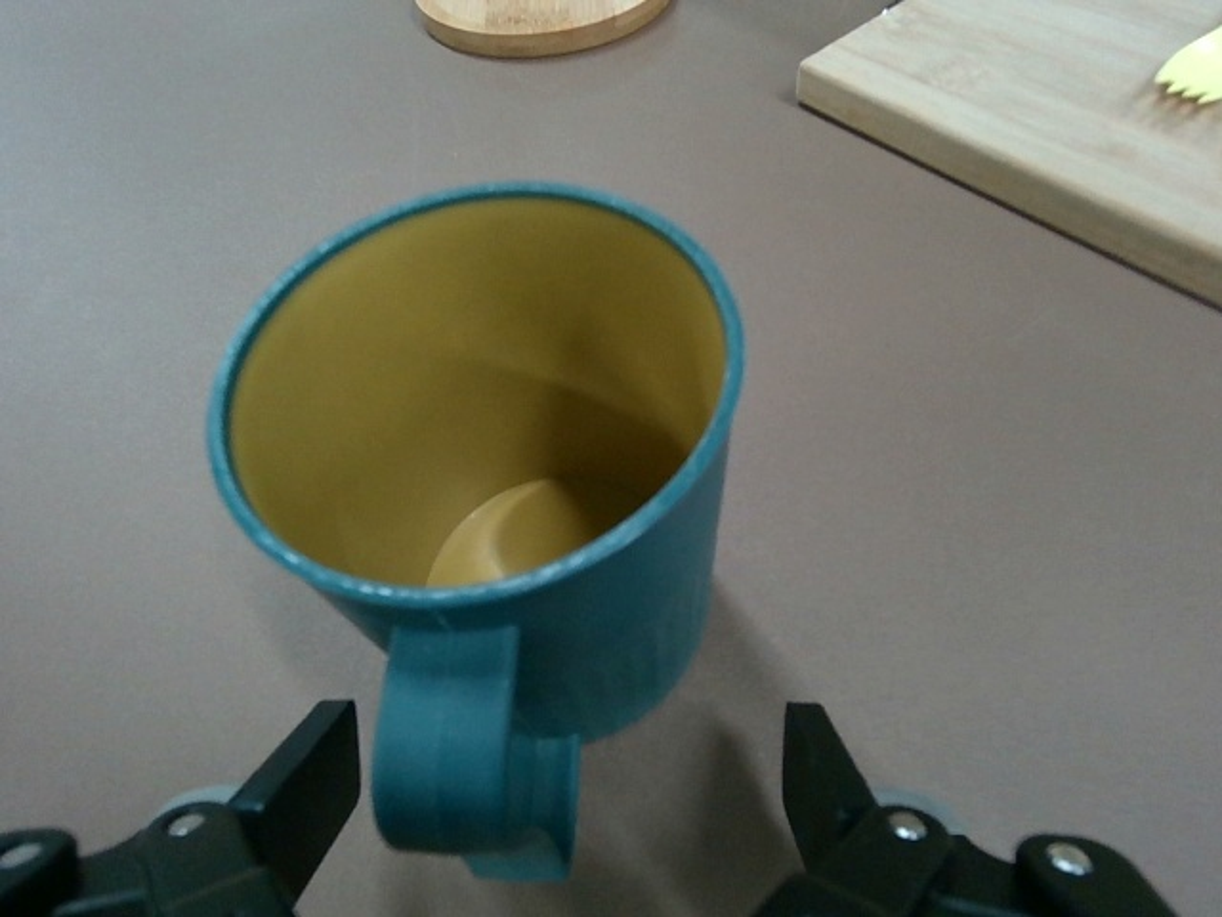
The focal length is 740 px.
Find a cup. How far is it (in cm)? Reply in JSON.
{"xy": [472, 409], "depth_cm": 17.6}
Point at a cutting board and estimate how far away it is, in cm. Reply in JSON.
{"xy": [1028, 100], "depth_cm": 27.8}
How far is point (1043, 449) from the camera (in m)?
0.21
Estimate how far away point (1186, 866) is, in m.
0.15
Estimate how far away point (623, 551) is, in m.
0.10
